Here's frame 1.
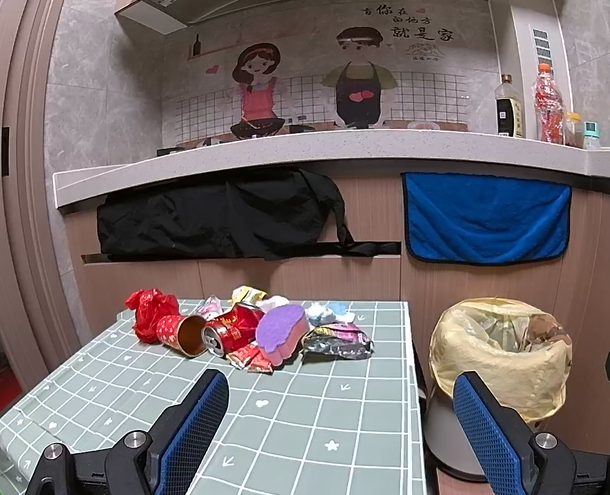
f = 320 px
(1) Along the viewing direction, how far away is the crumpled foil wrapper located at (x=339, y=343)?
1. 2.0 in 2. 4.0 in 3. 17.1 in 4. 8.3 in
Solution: 3. 17.1 in
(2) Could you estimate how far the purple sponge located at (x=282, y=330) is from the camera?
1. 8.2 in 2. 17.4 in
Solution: 2. 17.4 in
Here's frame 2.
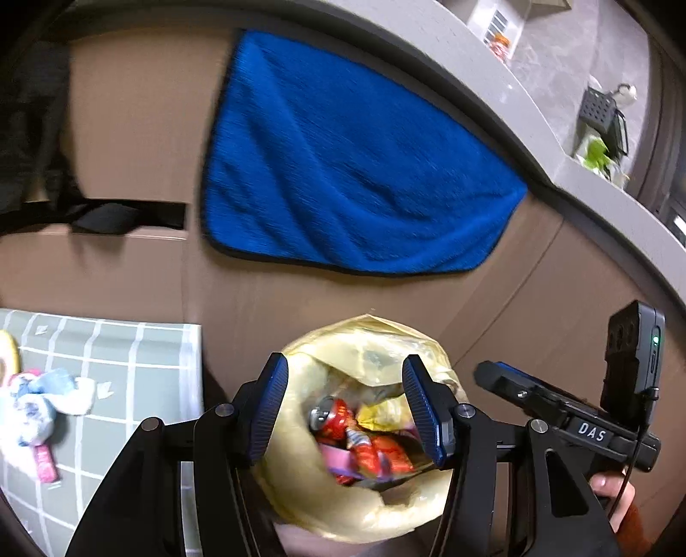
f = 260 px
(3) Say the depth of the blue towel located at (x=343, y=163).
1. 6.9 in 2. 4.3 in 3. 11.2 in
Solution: 1. 6.9 in
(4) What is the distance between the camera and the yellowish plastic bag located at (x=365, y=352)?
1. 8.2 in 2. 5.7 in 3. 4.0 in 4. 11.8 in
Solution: 4. 11.8 in
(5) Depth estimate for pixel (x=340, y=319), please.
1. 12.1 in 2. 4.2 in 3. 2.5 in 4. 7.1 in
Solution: 1. 12.1 in
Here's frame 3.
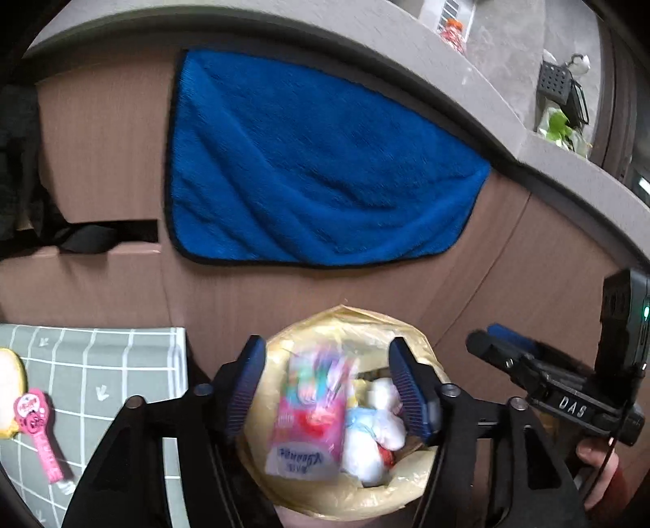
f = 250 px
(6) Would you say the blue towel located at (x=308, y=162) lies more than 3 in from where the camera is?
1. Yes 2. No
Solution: 1. Yes
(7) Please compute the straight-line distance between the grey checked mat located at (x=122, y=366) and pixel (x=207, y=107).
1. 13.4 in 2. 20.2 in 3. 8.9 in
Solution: 3. 8.9 in
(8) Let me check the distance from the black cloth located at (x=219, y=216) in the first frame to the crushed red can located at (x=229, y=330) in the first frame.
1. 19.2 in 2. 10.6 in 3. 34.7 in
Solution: 2. 10.6 in
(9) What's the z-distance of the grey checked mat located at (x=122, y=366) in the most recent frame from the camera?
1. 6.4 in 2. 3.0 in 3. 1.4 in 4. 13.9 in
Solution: 1. 6.4 in
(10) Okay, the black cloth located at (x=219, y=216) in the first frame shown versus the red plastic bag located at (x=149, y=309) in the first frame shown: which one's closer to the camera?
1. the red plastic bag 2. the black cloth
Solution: 1. the red plastic bag
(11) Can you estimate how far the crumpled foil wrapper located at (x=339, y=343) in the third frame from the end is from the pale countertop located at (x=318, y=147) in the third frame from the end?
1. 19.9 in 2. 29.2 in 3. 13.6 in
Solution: 3. 13.6 in
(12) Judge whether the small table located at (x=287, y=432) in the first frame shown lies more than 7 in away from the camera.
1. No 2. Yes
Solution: 2. Yes
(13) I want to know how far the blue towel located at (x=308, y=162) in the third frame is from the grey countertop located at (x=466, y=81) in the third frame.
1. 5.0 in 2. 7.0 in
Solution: 2. 7.0 in
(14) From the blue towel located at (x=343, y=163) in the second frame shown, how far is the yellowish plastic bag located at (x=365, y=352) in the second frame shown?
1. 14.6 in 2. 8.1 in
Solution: 2. 8.1 in
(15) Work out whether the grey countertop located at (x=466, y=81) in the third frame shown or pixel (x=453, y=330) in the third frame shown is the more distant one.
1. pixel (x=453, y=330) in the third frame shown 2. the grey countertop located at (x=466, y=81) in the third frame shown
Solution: 1. pixel (x=453, y=330) in the third frame shown
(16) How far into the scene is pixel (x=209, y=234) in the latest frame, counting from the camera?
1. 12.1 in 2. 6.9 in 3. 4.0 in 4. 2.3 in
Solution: 2. 6.9 in
